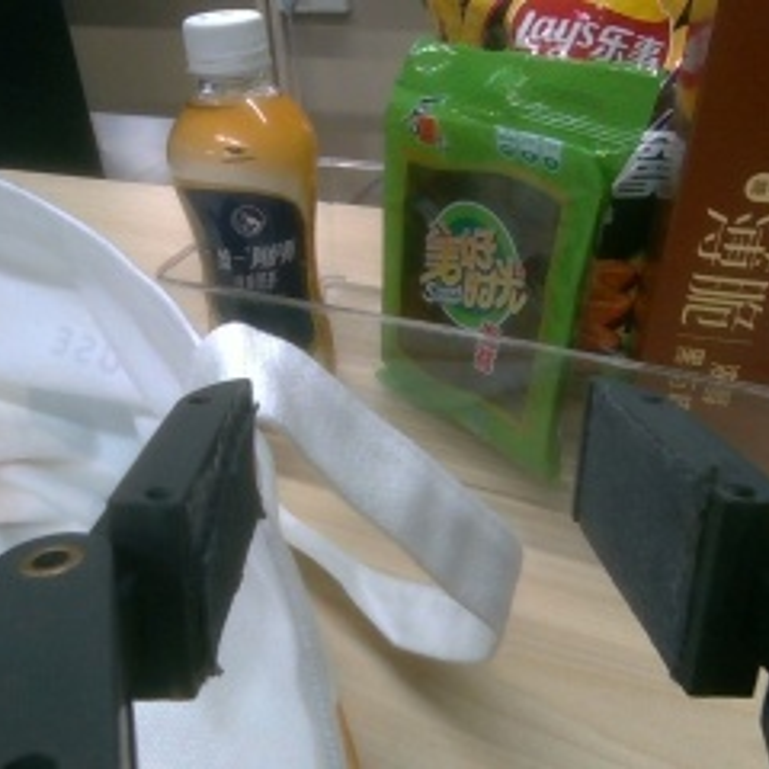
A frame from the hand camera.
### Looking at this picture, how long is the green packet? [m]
0.138 meters

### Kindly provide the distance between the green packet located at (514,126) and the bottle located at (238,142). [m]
0.098 meters

